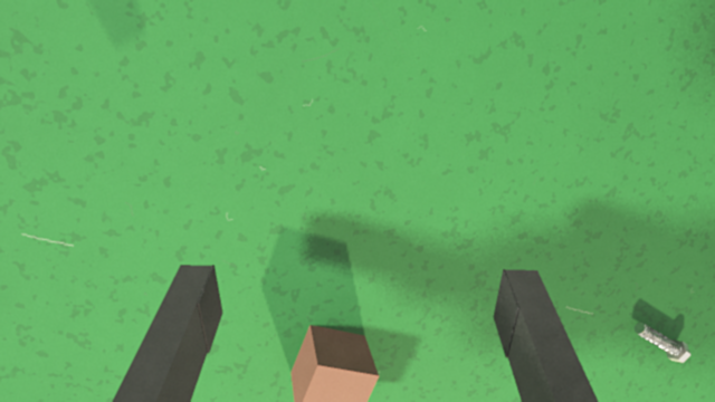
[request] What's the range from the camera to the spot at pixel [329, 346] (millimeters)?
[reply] 193 millimeters
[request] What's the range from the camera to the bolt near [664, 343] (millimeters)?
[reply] 237 millimeters
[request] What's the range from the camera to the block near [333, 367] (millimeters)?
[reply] 182 millimeters
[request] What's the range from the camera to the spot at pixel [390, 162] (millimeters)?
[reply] 183 millimeters
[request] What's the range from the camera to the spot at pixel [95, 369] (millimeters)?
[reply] 190 millimeters
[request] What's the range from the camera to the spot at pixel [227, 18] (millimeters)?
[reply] 154 millimeters
